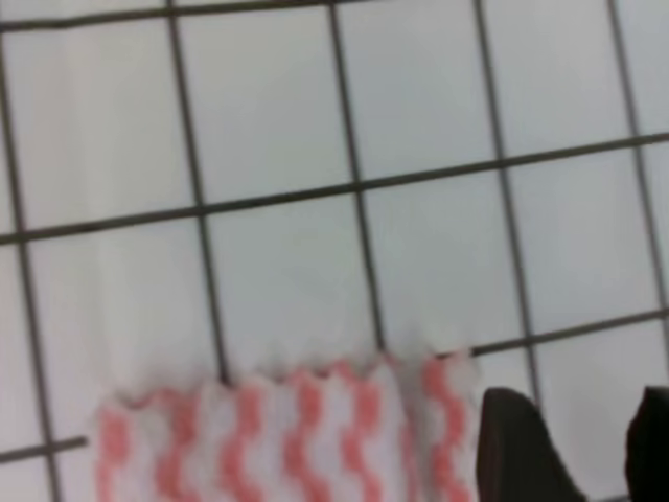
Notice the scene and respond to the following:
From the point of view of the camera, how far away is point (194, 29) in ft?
0.70

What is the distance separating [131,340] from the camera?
0.21 m

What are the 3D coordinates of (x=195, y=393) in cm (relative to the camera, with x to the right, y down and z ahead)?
(-4.2, 4.1, 21.0)

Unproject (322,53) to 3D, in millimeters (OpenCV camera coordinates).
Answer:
(0, -74, 220)

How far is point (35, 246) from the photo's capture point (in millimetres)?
202

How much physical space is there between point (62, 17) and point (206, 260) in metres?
0.09

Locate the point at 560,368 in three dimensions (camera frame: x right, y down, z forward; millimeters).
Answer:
(86, 36, 231)

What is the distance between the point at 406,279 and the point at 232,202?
0.07 metres

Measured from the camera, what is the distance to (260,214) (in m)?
0.21

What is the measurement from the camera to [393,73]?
0.736ft

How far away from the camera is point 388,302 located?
0.22 meters

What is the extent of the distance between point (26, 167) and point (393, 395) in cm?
14.0

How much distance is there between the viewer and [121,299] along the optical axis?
0.675ft

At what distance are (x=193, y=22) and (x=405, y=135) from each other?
0.264 feet

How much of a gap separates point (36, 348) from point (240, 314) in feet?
0.21

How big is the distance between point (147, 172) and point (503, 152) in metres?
0.12

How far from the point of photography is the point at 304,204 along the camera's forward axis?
216 mm

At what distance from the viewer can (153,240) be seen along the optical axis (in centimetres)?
20.8
